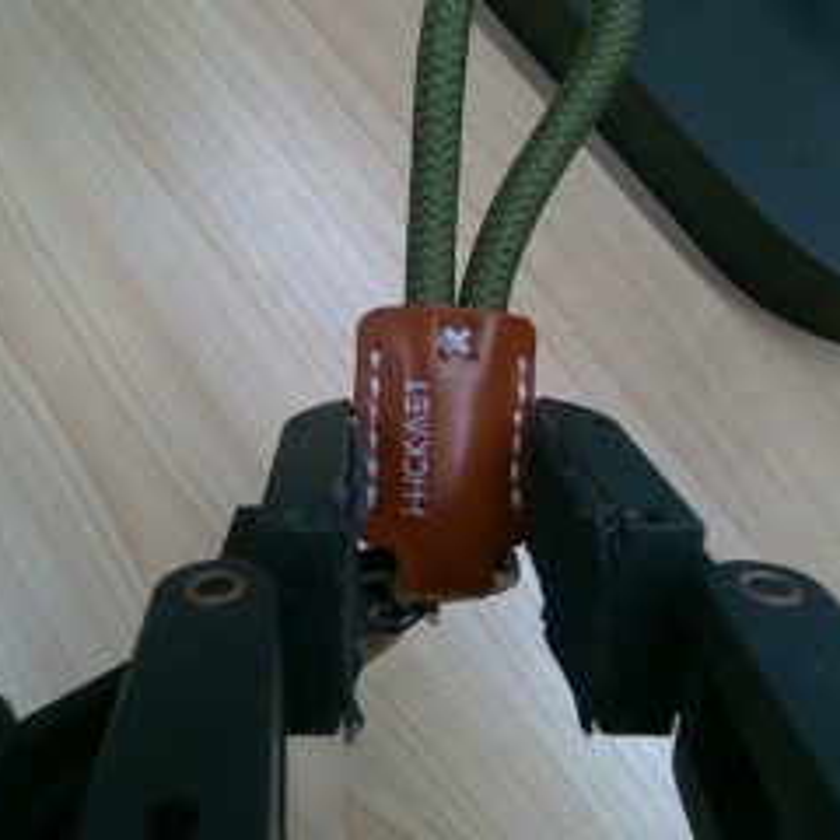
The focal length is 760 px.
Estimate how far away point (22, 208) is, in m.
0.235
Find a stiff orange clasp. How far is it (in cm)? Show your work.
Pixel: (446, 358)
Opposite edges: (444, 309), (444, 600)
Size in the image = 600 - 309 = 291 px
Actual size ≈ 3.7 cm
Distance from the camera = focal length × actual size / size in the image = 760 × 3.7 / 291 = 9.7 cm
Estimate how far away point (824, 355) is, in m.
0.231
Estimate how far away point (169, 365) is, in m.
0.223
